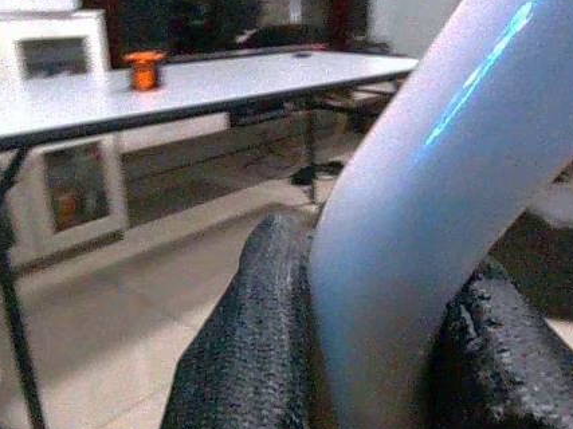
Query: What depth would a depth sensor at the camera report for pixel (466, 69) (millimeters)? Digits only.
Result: 62
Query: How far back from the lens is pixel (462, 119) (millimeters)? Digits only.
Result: 63
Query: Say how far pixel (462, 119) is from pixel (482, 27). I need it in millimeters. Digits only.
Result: 11
